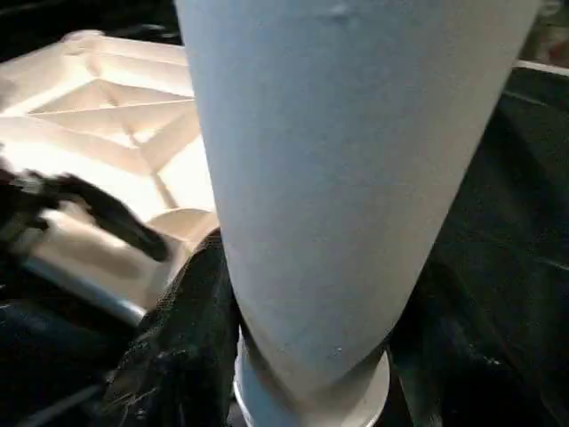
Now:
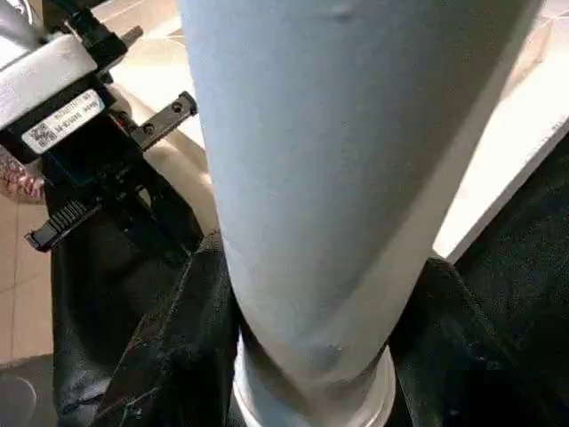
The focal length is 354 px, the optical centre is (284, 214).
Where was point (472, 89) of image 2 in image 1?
on the gripper
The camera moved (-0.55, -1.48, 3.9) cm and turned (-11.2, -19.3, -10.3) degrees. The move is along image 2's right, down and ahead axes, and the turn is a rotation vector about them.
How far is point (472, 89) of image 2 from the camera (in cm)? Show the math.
Match in image 1: it moves with the camera, so can't triangulate
Depth ~ 4.1 cm
